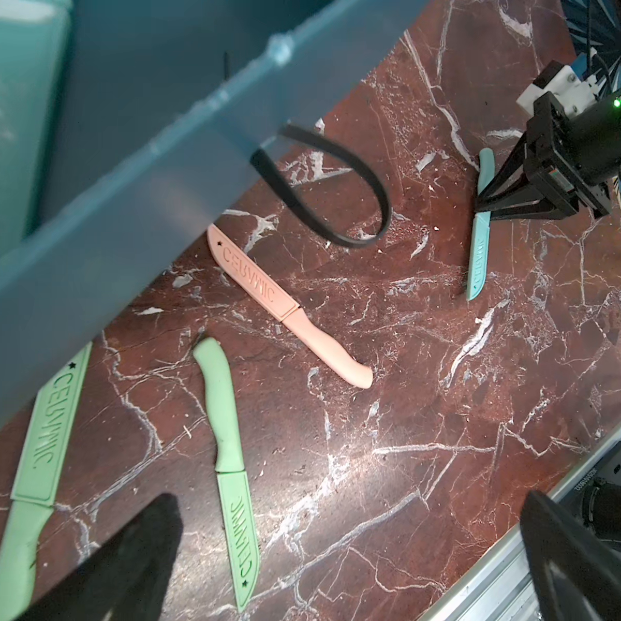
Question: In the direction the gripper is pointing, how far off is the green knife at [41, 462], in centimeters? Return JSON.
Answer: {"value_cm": 7.5}

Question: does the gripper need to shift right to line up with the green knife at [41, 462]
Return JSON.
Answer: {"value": false}

